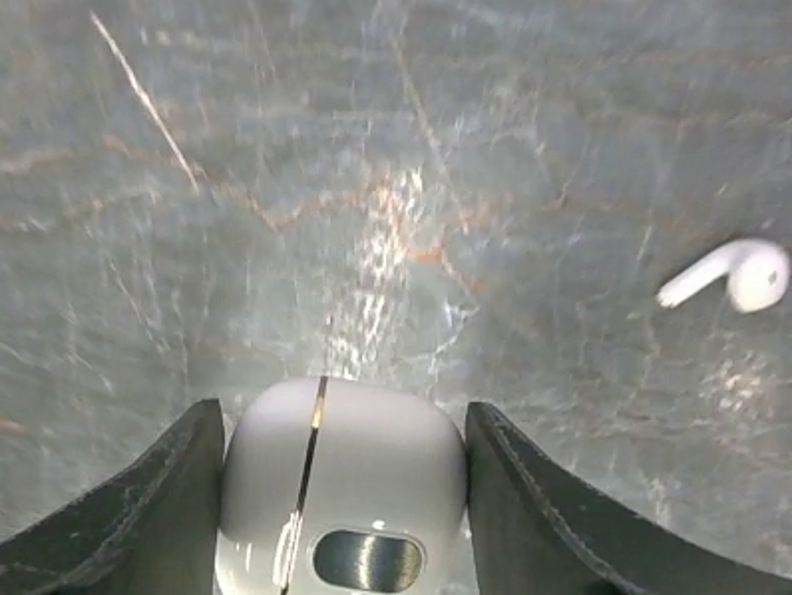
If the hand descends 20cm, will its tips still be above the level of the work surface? nope
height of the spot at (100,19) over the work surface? 0.0cm
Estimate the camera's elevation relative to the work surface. 22.7cm
